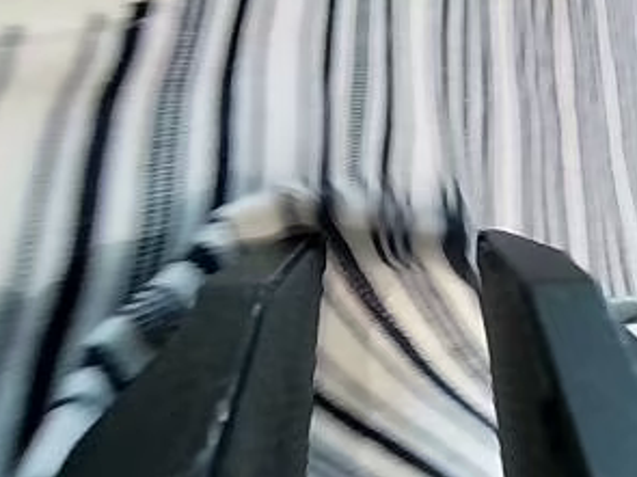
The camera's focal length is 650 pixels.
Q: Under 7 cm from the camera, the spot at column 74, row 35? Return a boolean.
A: false
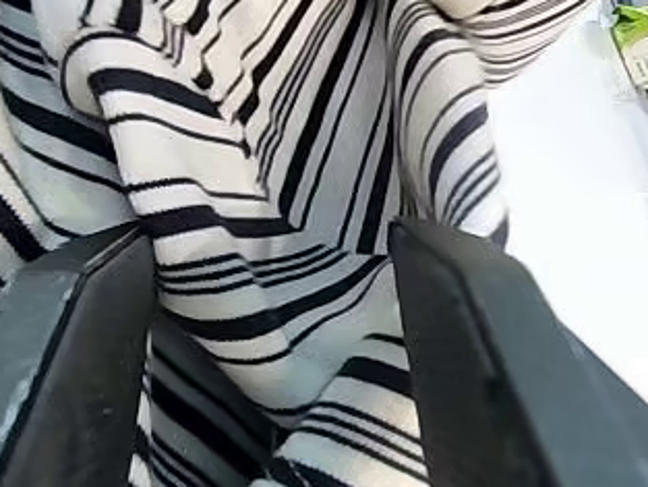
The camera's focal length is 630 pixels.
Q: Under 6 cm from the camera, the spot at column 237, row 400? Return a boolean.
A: false
